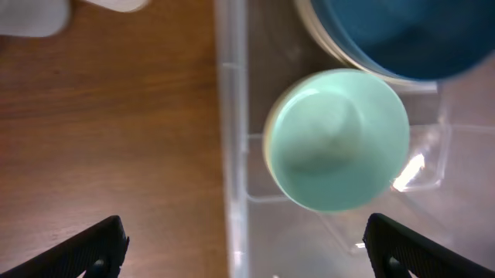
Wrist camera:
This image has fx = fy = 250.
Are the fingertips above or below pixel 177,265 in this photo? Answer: above
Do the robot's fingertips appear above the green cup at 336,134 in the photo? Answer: no
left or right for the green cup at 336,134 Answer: right
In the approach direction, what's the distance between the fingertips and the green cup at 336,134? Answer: 15.6 centimeters
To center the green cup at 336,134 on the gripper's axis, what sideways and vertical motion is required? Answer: right 8.8 centimeters, down 3.4 centimeters
